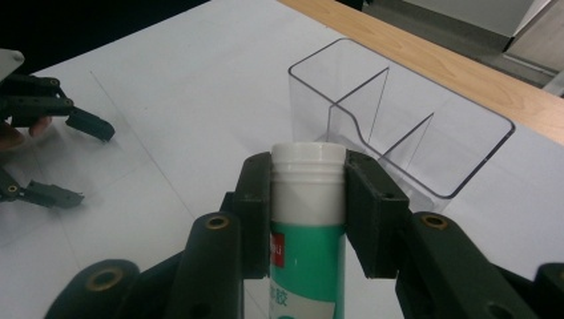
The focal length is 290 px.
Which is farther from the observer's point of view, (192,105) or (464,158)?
(192,105)

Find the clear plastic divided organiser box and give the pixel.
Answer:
(399, 125)

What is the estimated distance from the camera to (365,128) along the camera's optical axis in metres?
0.247

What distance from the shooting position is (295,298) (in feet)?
0.284

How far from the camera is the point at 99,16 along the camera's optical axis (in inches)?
20.72

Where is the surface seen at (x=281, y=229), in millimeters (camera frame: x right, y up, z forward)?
(0, -22, 90)

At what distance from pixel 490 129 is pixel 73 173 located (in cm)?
34.7

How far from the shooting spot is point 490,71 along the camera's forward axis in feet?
1.198

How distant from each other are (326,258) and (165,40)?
0.422m

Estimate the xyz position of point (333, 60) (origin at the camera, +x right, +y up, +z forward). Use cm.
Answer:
(4.1, 7.8, 22.8)

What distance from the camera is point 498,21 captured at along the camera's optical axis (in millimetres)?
1308

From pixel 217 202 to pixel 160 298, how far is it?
0.194m

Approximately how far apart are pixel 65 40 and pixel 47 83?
35.0cm

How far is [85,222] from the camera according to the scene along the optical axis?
0.249 meters

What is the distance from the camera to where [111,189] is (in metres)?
0.268

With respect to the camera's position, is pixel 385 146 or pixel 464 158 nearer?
pixel 464 158

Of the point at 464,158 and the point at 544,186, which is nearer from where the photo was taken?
the point at 464,158

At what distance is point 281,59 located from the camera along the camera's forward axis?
0.372m
